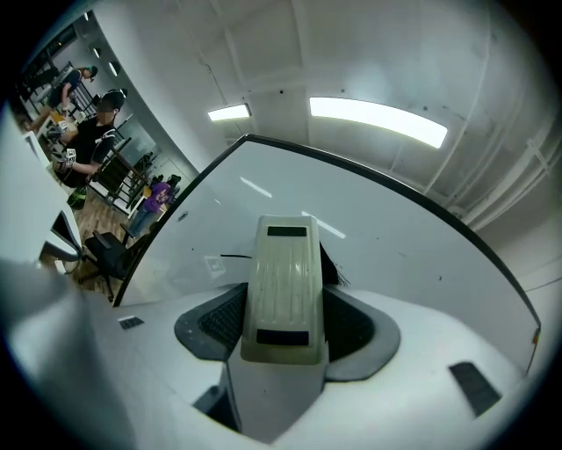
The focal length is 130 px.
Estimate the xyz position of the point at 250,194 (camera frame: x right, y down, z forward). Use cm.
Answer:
(-4.7, -3.9, 19.2)

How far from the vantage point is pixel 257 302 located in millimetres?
83

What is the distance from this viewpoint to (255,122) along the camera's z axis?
8.967 feet

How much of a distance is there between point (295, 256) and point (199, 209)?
0.603 ft

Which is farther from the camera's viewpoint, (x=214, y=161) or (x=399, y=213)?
(x=214, y=161)

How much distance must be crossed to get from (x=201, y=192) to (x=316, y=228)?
0.701ft

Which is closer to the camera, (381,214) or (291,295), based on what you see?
(291,295)

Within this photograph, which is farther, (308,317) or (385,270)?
(385,270)

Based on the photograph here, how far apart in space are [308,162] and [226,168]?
0.496 feet

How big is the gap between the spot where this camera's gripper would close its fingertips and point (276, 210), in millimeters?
94

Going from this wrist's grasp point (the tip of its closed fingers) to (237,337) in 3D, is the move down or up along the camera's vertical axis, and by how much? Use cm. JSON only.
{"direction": "down", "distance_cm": 2.7}

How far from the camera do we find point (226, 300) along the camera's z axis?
65 mm

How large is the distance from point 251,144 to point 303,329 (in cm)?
30.5

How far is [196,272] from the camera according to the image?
0.152 m

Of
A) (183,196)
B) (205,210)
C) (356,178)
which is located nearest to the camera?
(356,178)

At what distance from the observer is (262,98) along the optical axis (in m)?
2.101

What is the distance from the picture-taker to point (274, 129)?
2.629 metres

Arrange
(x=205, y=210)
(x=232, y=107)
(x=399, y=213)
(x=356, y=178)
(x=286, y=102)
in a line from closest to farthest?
(x=399, y=213), (x=356, y=178), (x=205, y=210), (x=232, y=107), (x=286, y=102)

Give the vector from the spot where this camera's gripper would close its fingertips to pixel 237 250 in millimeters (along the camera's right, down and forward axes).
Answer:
(-48, -16, 50)

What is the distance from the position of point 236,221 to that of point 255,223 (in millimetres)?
28

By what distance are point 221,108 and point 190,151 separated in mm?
2102

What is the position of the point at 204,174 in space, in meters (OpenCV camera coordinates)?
(-0.157, -0.093, 0.235)

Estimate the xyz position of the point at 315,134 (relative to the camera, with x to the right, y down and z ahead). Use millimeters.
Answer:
(591, -1535, 2090)

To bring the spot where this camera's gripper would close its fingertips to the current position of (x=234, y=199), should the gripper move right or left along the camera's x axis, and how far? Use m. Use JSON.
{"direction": "left", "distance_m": 0.067}

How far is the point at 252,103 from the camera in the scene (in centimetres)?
230.6

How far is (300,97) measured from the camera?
5.671ft

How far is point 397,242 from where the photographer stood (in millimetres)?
127
